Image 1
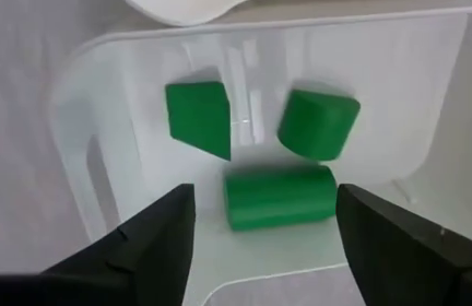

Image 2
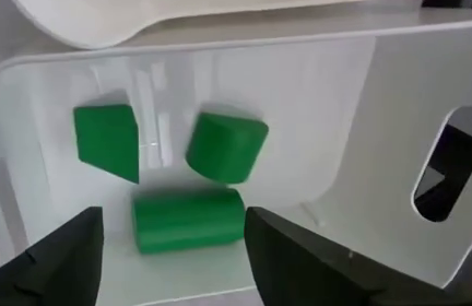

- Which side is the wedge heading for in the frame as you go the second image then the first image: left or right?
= right
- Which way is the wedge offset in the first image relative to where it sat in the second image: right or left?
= right
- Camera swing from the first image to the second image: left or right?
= right
